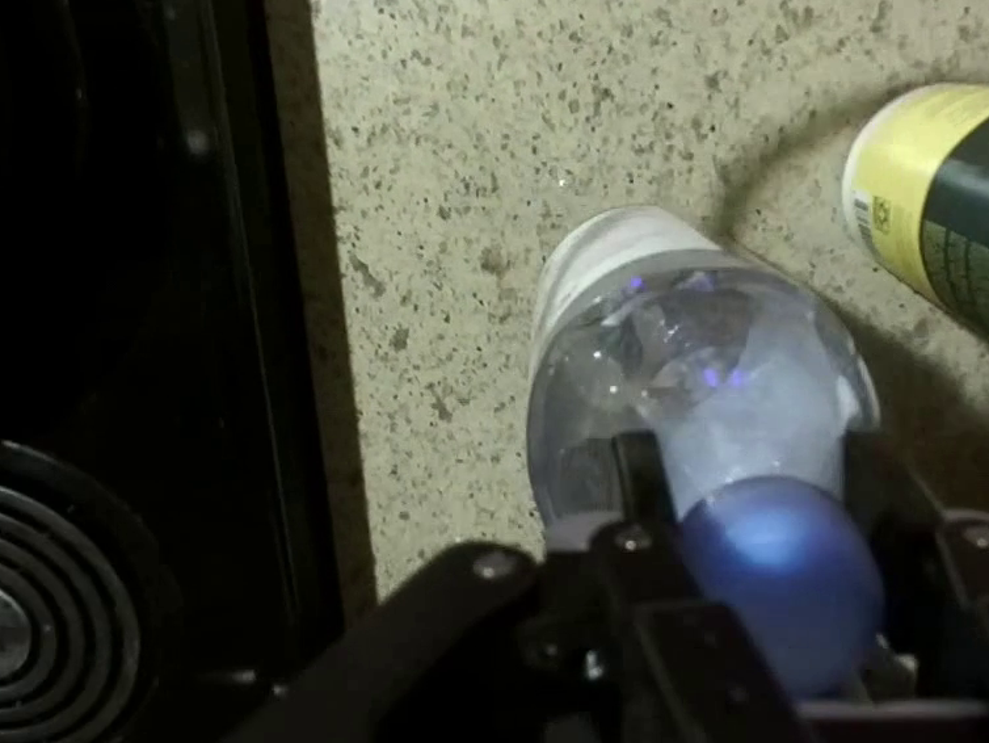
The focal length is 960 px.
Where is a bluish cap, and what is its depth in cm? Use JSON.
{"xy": [783, 578], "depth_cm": 14.1}
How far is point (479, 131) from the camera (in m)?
0.41
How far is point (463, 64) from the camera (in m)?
0.41
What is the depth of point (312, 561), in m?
0.44
